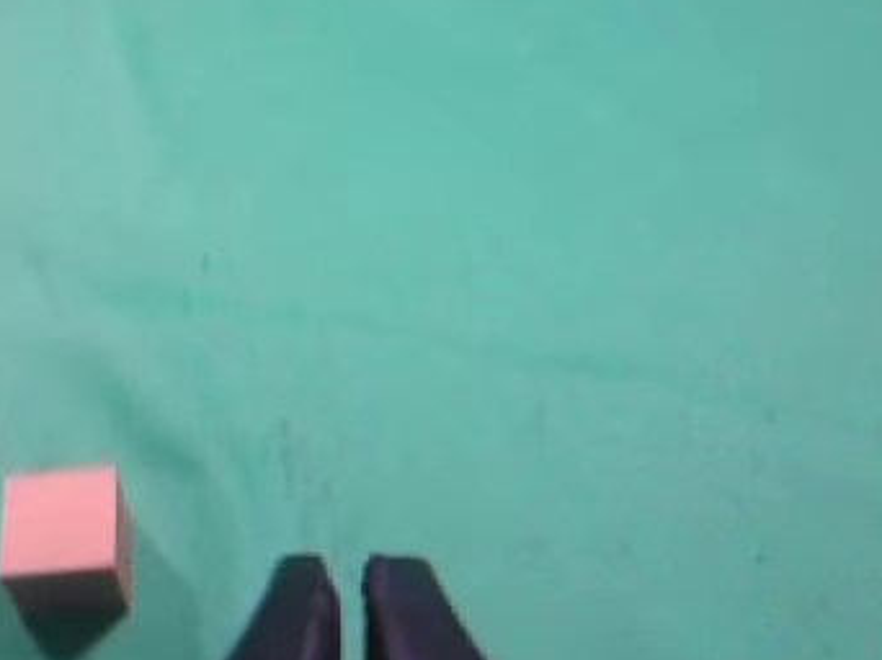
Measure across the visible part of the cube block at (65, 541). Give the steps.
True span ≈ 3.5 cm
Opposite edges: (65, 470), (65, 607)
Apparent span = 607 − 470 = 137 px
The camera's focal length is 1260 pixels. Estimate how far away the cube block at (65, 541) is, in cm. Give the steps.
Distance = focal length × true span / apparent span = 1260 × 3.5 / 137 = 32.2 cm
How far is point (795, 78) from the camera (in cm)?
43.5
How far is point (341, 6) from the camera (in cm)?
46.3
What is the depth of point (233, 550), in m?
0.343
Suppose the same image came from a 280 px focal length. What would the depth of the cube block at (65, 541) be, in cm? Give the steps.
Distance = focal length × true span / apparent span = 280 × 3.5 / 137 = 7.2 cm
